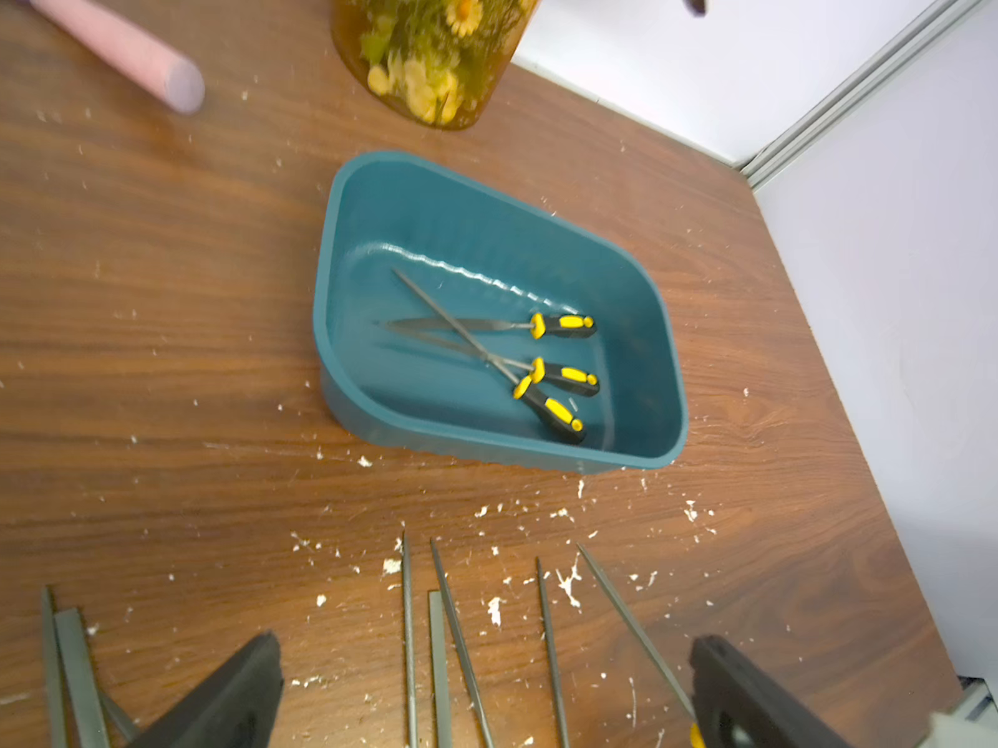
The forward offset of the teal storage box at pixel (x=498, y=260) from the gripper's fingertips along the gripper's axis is 27 cm.
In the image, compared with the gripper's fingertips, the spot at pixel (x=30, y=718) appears lower.
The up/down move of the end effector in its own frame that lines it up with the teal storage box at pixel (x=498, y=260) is 4 cm up.
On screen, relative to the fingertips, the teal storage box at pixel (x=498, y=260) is higher.
